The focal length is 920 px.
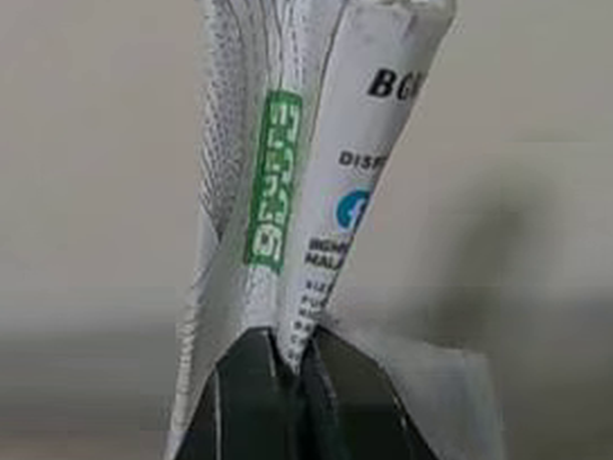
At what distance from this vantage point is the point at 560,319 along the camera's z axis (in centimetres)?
23.4

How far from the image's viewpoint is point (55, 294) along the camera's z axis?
10.78 inches

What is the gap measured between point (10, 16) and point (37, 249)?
89 millimetres

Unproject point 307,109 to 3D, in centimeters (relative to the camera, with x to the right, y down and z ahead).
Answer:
(0.0, -1.3, 10.0)

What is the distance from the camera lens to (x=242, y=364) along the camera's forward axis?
0.097 meters

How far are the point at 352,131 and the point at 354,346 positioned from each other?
0.024 meters

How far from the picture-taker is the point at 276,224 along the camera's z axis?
0.108m

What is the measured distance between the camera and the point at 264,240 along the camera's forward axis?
109 mm

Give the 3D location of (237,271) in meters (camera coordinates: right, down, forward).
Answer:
(-0.009, 0.005, 0.113)

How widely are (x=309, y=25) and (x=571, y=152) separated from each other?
155 millimetres

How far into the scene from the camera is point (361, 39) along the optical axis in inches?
3.62

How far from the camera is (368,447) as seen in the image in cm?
8.1

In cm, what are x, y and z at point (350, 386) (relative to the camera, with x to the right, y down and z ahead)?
(0.4, 1.5, 9.1)

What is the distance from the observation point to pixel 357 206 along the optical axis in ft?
0.324

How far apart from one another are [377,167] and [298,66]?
1.4 centimetres

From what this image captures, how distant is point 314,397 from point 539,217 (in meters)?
0.155

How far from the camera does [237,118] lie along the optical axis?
10.6 cm
